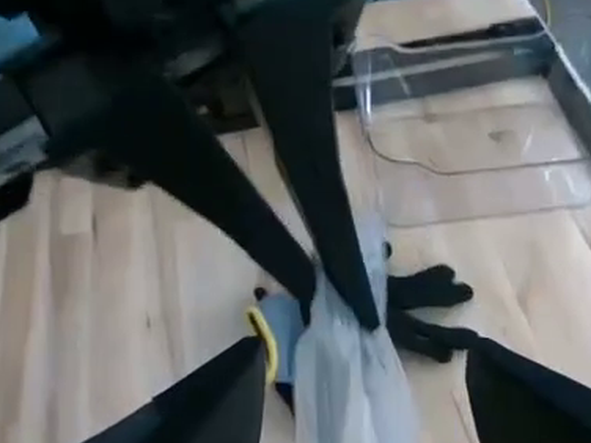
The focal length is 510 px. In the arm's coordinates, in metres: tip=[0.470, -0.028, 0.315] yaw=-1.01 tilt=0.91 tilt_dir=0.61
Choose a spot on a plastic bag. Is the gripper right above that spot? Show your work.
Plastic bag: pixel (356, 417)
Where the gripper would land: (369, 383)
Error right in the picture ≈ -0.004 m
Error up in the picture ≈ -0.008 m
Picture right, in the arm's axes = (cos(yaw), sin(yaw)) = (cos(-1.01), sin(-1.01)) = (0.532, -0.847)
Picture up, in the arm's axes = (-sin(yaw), cos(yaw)) = (0.847, 0.532)
Move = error right * picture right + error up * picture up = -0.004 * (0.532, -0.847) + (-0.008) * (0.847, 0.532) = (-0.009, -0.001) m
Target = tip + move = (0.470, -0.028) + (-0.009, -0.001) = (0.461, -0.029) m
Distance to move = sqrt((-0.009)^2 + (-0.001)^2) = 0.009 m
Lined up (within 0.02 m)? 0.009 < 0.02, so yes
